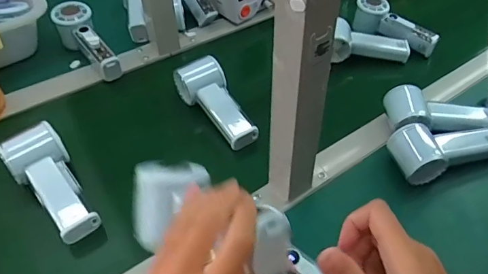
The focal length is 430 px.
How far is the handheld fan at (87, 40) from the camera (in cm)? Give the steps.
Opposite edges: (64, 1), (109, 82)
Real span: about 14.6 cm
Span in the image = sqrt((109 - 64)^2 + (82 - 1)^2) = 93 px
Depth = focal length * real span / span in the image = 430 * 14.6 / 93 = 67.5 cm
